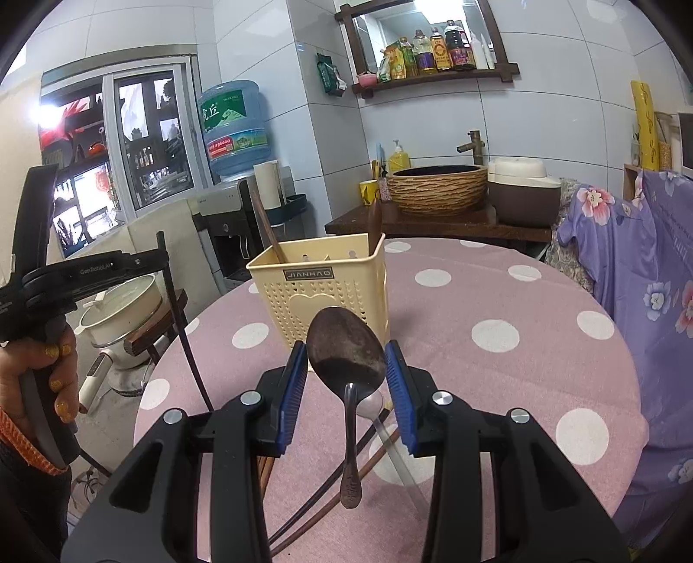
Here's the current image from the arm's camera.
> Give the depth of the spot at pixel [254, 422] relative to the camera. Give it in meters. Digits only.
0.069
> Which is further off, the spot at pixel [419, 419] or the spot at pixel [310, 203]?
spot at pixel [310, 203]
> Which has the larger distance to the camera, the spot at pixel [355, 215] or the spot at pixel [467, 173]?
spot at pixel [355, 215]
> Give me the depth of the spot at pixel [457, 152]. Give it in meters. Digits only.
1.011
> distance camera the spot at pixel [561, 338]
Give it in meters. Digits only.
0.266
